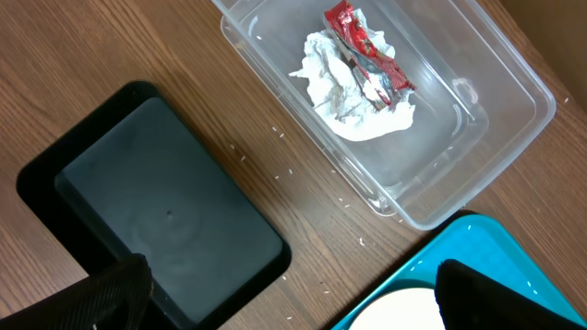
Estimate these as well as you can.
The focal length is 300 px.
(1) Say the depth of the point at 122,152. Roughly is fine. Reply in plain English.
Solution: The point at 122,152 sits 36cm from the camera.
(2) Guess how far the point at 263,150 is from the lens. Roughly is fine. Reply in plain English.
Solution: The camera sees the point at 263,150 at a depth of 37cm.
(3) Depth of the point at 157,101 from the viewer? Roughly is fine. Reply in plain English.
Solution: Relative to the camera, the point at 157,101 sits at a depth of 36cm.
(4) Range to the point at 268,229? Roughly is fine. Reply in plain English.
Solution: Measured from the camera, the point at 268,229 is 37cm away.
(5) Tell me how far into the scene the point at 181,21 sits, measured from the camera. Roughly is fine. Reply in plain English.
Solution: The estimated depth of the point at 181,21 from the camera is 37cm.
